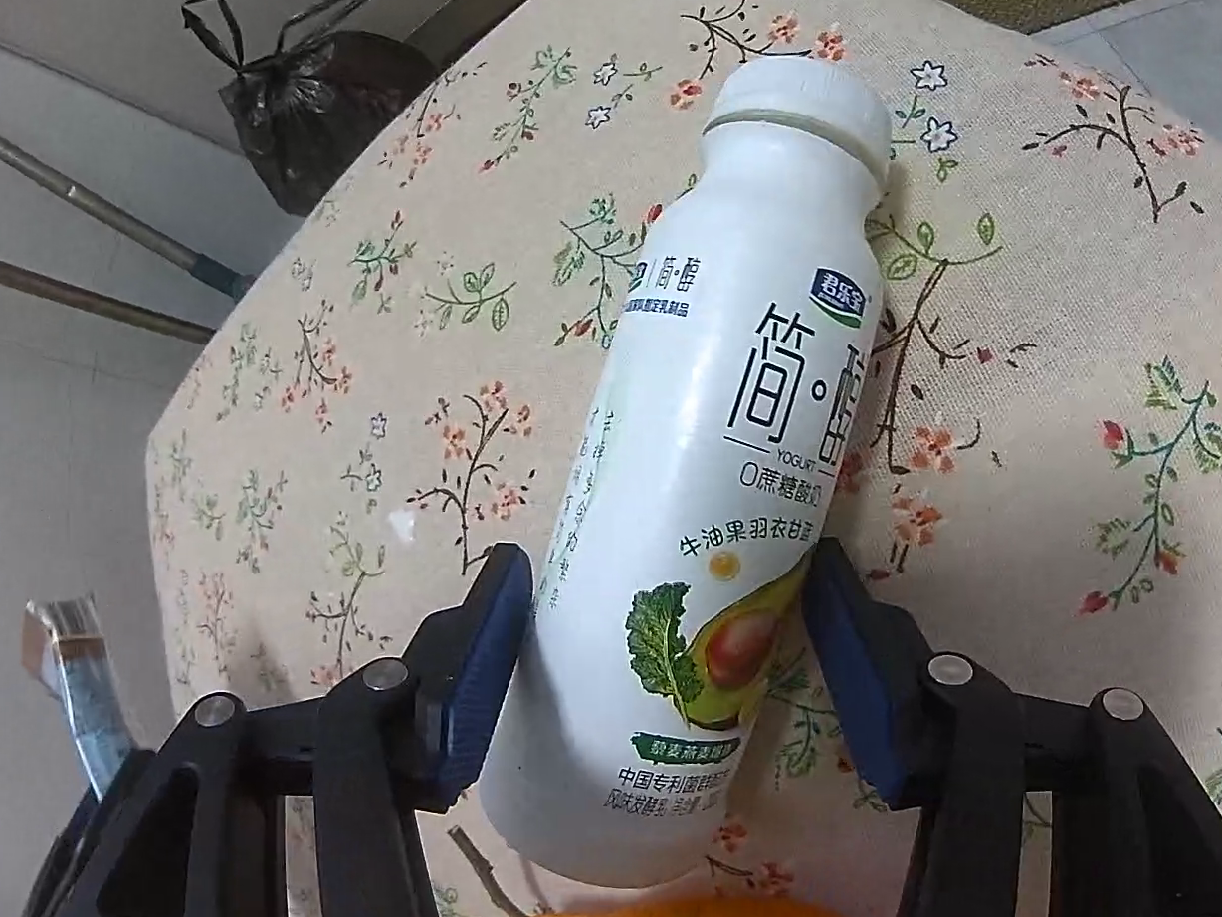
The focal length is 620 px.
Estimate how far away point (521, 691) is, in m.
0.098
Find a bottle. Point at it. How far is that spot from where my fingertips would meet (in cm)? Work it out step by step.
Where the fingertips would meet: at (673, 567), depth ≈ 12.9 cm
Bottle: at (700, 487), depth ≈ 9.3 cm
Forward = object depth − fingertip depth = 9.3 − 12.9 = -3.6 cm
Right of the fingertips ≈ 0.4 cm
Down from the fingertips ≈ -2.3 cm
Straight-line distance = √(forward² + right² + down²) = √((-3.6)² + 0.4² + (-2.3)²) = 4.3 cm
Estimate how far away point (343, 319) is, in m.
0.217
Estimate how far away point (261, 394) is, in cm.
23.8
